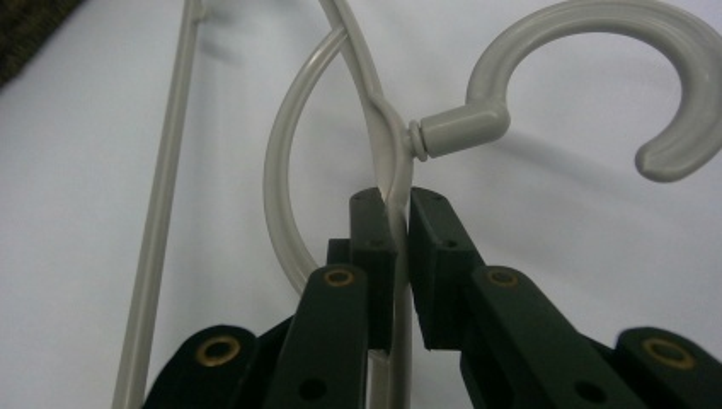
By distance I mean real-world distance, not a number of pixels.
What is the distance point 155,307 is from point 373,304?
0.142 metres

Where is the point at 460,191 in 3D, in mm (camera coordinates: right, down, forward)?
(45, -6, 167)

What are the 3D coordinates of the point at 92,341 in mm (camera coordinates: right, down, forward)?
(-127, 65, 174)

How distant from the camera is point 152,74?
22.1 centimetres

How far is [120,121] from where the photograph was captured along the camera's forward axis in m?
0.213

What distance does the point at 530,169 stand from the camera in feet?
0.543

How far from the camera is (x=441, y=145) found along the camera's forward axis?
0.095 metres

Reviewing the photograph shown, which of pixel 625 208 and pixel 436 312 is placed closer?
pixel 436 312

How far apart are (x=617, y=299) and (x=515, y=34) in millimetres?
112

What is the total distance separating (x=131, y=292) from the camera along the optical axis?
0.585ft

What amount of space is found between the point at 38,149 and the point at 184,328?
150 mm

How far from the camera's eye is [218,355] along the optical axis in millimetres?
57

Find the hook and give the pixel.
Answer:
(595,16)

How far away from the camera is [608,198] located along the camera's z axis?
15.6 centimetres

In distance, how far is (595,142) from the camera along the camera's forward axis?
164 millimetres

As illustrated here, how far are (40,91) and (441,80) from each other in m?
0.247

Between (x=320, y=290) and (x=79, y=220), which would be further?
(x=79, y=220)

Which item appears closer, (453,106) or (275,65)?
(453,106)
